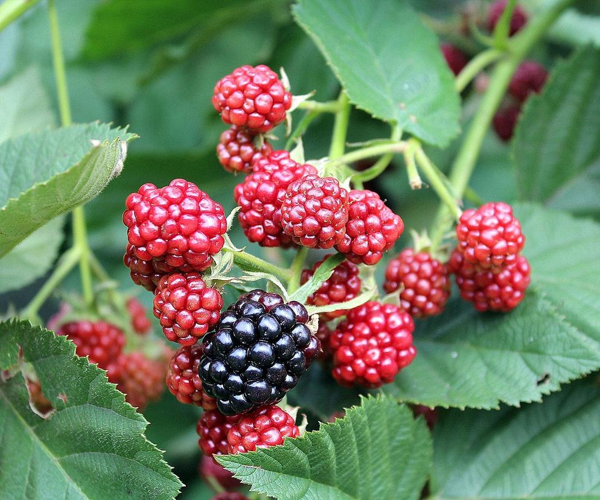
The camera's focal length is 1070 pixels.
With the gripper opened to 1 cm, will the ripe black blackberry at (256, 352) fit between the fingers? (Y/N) N
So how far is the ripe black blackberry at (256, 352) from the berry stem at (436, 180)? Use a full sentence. Taking depth into account, the ripe black blackberry at (256, 352) and the berry stem at (436, 180) are 6.2 cm apart.
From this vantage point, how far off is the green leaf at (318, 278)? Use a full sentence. The green leaf at (318, 278) has a depth from the camera of 18.8 cm.
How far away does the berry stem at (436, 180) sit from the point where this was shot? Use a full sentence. The z-distance from the camera to the berry stem at (436, 180) is 21.7 cm.
